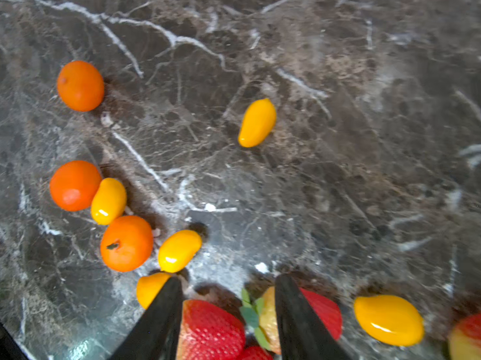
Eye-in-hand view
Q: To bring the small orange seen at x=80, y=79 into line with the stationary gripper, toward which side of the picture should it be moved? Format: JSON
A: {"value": "right"}
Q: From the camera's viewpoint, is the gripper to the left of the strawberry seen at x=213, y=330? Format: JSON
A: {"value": false}
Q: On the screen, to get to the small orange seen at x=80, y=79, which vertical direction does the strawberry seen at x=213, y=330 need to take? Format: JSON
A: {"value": "up"}
